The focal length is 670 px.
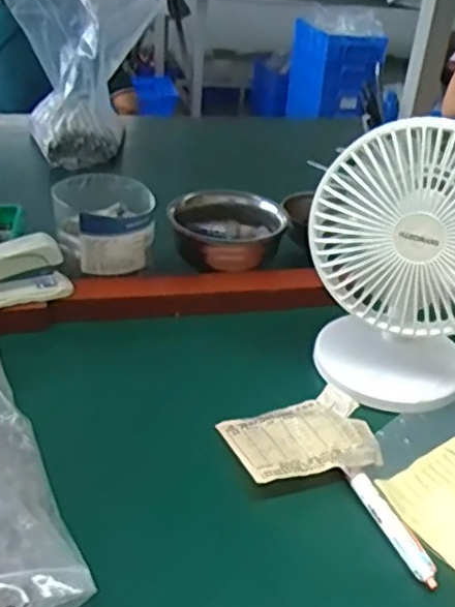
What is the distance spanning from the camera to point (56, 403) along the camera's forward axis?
55.1cm

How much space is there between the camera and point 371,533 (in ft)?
1.421

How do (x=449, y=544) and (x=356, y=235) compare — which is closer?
(x=449, y=544)

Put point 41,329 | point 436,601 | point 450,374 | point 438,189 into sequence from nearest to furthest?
point 436,601
point 438,189
point 450,374
point 41,329

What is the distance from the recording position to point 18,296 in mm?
625

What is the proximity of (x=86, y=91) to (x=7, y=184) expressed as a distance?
374 mm

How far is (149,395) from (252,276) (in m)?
0.194

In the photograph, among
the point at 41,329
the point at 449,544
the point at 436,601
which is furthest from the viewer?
the point at 41,329

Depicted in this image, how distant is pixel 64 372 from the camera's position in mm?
596

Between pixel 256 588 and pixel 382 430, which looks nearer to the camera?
pixel 256 588

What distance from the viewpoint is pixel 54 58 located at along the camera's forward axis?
1.099 m

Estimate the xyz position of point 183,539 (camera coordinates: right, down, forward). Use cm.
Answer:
(-2.8, 15.1, 42.8)

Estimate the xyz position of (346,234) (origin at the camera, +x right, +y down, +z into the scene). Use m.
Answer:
(0.096, -0.055, 0.536)

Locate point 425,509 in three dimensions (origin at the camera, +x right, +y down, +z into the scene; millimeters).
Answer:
(141, 146, 463)

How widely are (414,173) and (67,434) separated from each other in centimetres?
32.7

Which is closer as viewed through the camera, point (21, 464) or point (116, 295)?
point (21, 464)

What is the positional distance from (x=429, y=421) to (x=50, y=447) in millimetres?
296

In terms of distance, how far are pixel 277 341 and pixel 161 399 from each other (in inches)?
4.90

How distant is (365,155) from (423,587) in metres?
0.302

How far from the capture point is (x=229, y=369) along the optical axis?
591mm

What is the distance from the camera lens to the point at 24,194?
4.351 feet

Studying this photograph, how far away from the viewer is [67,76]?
0.993 m

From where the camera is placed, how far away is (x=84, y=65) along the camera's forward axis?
983mm
